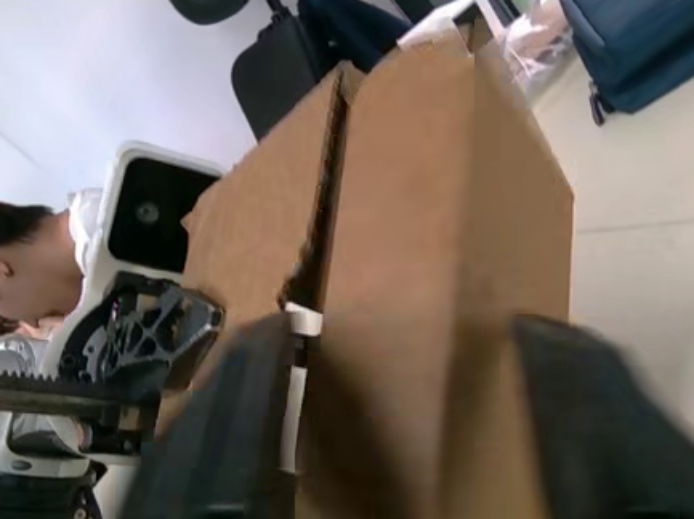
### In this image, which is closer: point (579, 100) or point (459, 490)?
Point (459, 490), by the look of it.

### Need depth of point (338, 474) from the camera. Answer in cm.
About 9.6 cm from the camera.

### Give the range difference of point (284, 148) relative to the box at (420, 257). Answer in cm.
by 4.1 cm

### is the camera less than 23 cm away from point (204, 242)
yes

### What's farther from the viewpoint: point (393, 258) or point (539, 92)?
Point (539, 92) is farther.

